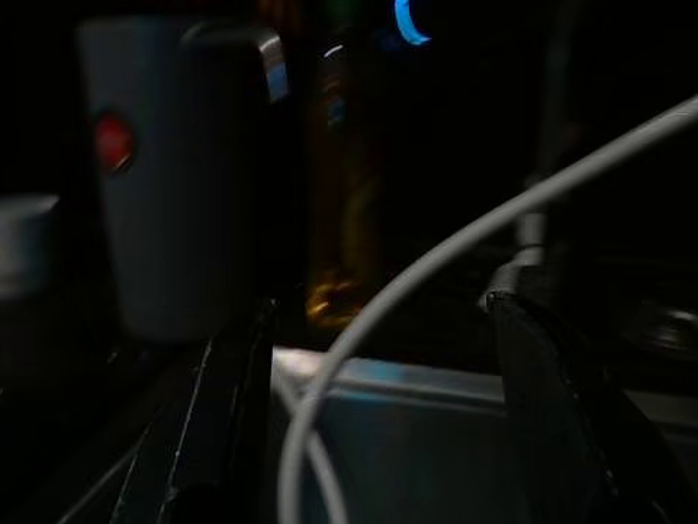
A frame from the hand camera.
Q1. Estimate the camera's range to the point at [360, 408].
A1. 45.8 cm

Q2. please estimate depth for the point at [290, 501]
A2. 30.7 cm

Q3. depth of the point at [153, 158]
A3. 41.6 cm

